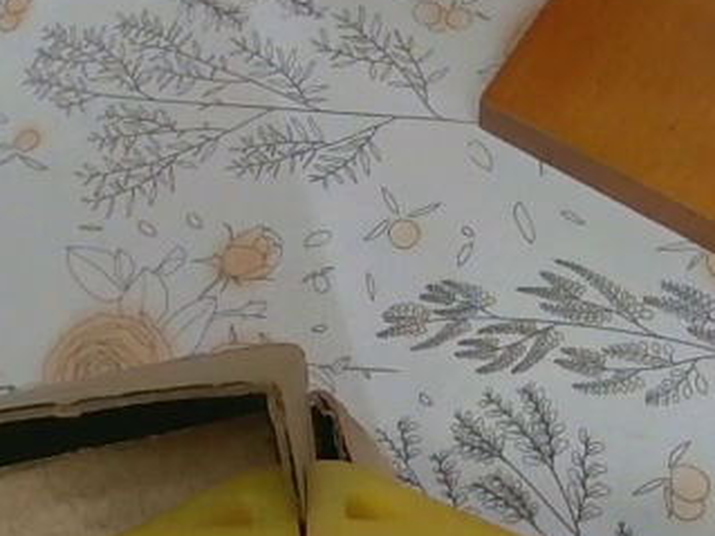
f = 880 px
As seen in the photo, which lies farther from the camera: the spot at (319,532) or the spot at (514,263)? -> the spot at (514,263)
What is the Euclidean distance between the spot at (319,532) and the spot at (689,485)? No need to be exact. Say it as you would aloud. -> one hundred seventy-nine millimetres
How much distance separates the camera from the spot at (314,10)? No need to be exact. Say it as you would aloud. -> two hundred ninety millimetres
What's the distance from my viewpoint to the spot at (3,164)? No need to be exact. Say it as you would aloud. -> two hundred eighty-six millimetres
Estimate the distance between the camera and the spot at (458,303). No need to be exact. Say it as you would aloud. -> two hundred fifty-three millimetres
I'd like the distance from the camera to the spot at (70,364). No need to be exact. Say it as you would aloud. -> two hundred sixty-one millimetres
